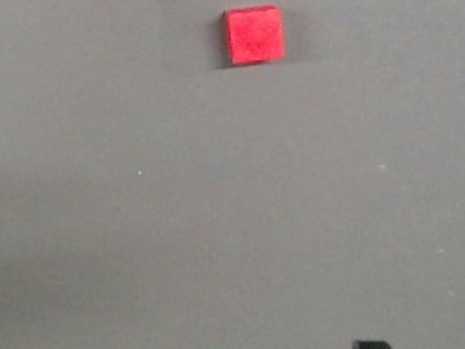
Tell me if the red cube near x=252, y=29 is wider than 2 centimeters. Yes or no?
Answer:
Yes
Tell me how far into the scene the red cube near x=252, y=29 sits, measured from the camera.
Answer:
Close to 51.9 centimeters.
